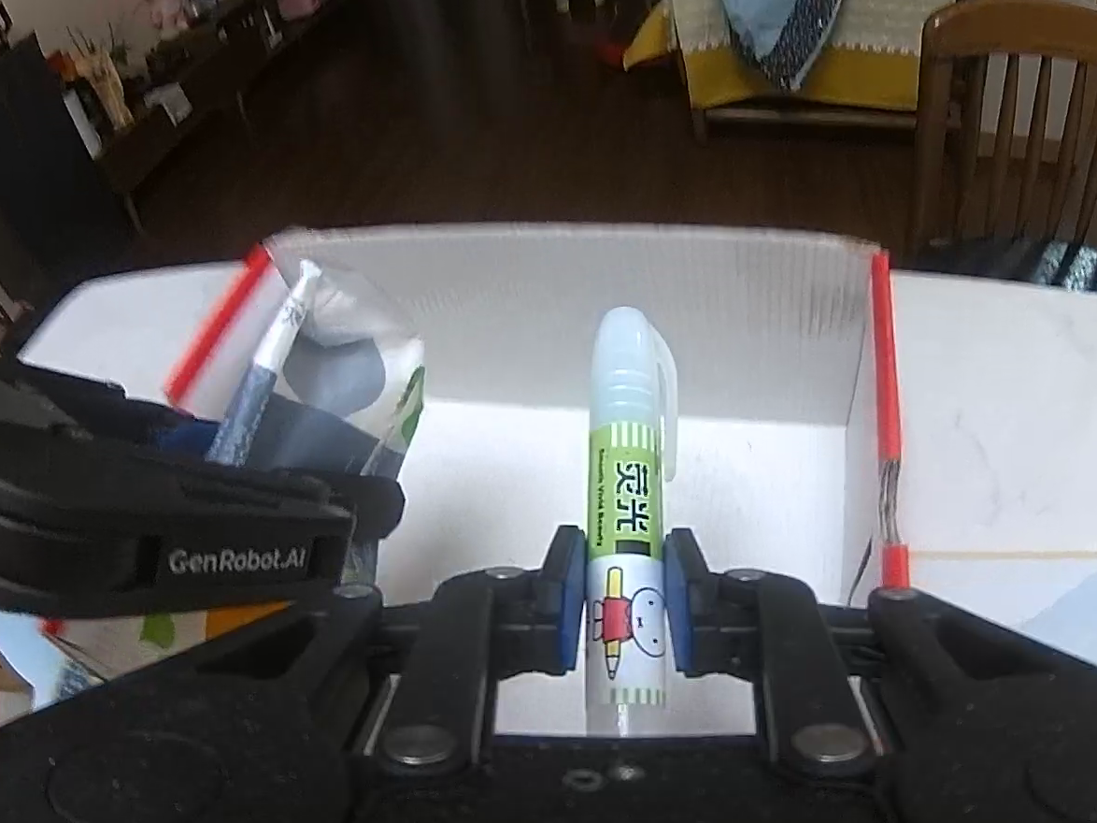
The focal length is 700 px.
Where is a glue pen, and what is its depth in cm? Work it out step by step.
Position in the image: (631, 482)
Opposite edges: (587, 517), (665, 518)
Span in pixels = √((665 - 587)² + (518 - 517)²) = 78 px
Actual span ≈ 1.7 cm
Distance from the camera = focal length · actual span / span in pixels = 700 · 1.7 / 78 = 15.3 cm
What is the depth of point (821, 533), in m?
0.287
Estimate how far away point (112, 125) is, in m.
1.948
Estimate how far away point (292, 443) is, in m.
0.167
